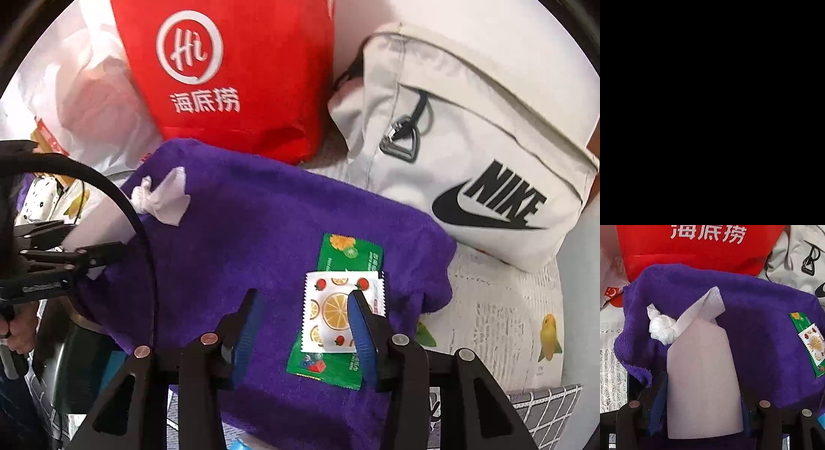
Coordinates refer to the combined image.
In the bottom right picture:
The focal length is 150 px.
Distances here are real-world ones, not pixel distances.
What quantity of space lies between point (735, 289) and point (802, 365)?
159 millimetres

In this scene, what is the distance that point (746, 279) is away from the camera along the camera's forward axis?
20.8 cm

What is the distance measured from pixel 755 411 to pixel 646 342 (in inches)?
4.51

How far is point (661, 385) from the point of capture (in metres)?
0.091

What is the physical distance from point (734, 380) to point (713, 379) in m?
0.016

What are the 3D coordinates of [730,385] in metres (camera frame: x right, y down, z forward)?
(0.012, 0.032, 0.095)

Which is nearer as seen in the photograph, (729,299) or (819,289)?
(729,299)

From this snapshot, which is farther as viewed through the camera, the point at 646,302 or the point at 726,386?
the point at 646,302

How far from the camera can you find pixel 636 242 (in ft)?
0.449

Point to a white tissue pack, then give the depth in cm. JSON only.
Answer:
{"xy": [703, 387], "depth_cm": 8.9}

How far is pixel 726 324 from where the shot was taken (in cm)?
19.4

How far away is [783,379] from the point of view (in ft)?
0.590

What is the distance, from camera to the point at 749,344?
0.621 feet

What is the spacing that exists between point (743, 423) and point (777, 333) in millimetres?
169

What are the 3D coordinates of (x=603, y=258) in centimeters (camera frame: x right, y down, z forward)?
(-14.0, -10.5, 13.5)

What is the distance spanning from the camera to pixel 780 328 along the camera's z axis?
8.71 inches

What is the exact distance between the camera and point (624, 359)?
0.107m

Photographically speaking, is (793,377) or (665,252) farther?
(793,377)
